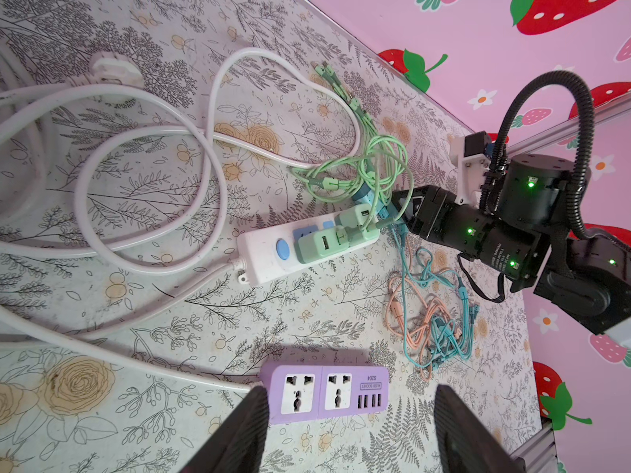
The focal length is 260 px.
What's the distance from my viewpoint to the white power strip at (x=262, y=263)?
26.0 centimeters.
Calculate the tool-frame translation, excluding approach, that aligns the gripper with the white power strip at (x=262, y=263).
9.2 centimeters to the left and 4.4 centimeters down.
